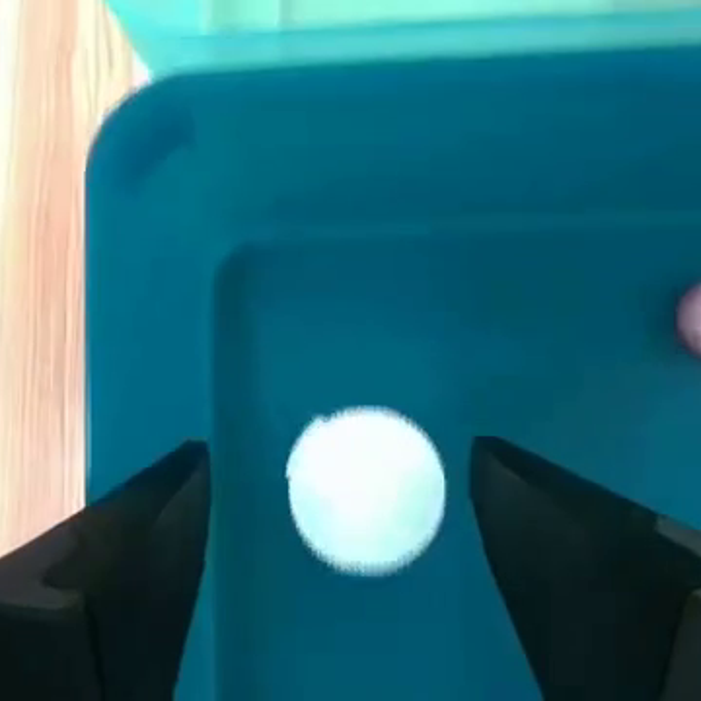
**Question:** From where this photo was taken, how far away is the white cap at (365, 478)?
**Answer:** I'd say 9.9 centimetres.

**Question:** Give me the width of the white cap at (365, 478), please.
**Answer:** About 2.4 centimetres.

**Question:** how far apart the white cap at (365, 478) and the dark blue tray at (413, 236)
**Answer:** Just about 9.2 centimetres.

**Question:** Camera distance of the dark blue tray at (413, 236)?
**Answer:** Roughly 17.1 centimetres.

